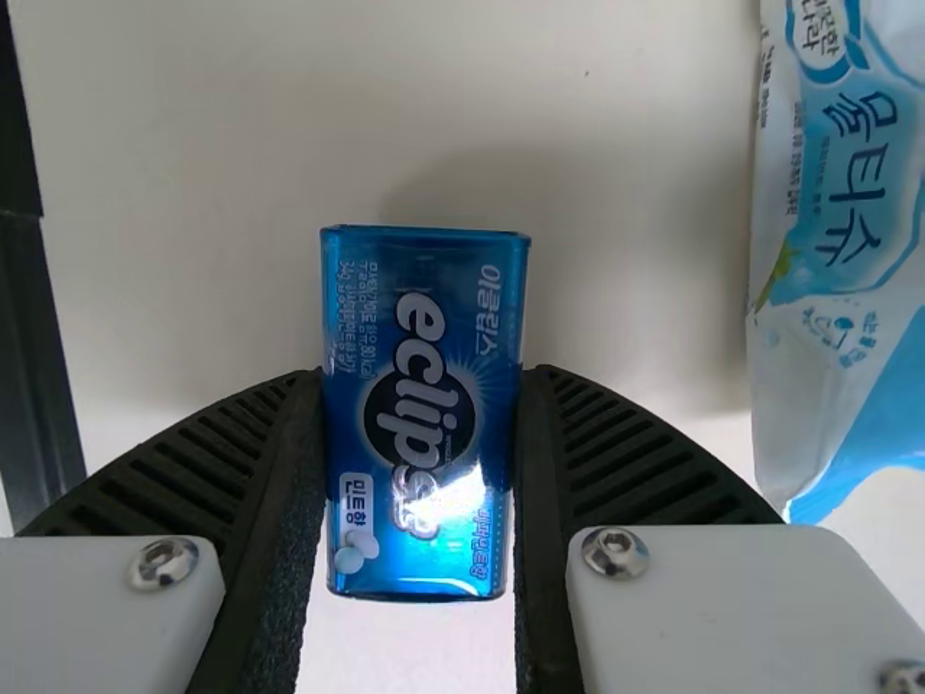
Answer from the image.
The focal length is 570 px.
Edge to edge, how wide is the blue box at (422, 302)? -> 1.4in
